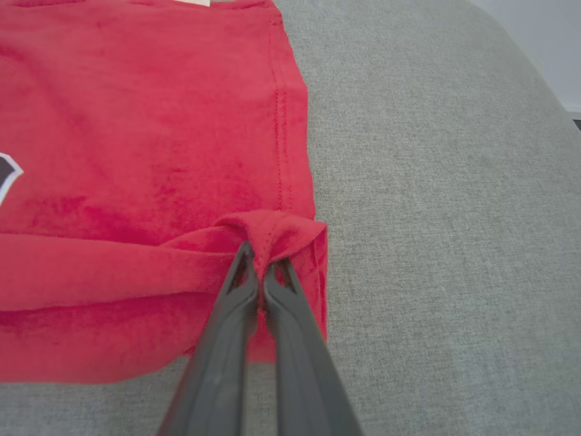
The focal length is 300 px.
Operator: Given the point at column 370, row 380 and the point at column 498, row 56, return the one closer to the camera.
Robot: point at column 370, row 380
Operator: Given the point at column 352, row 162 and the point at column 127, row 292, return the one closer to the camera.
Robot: point at column 127, row 292
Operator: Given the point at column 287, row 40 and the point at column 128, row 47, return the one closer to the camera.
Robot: point at column 128, row 47
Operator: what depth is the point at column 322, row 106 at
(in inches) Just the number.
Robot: 7
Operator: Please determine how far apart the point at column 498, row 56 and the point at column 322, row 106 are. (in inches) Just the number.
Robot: 8
